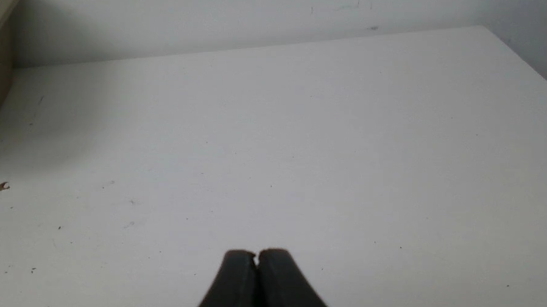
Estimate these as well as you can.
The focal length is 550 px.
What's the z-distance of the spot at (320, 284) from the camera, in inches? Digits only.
12.7
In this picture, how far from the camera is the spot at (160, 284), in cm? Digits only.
32.5
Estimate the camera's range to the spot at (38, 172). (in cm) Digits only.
41.6
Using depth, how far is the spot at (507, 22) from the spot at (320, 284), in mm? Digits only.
437
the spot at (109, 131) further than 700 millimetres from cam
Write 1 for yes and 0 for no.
0
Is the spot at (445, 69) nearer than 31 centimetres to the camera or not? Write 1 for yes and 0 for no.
0
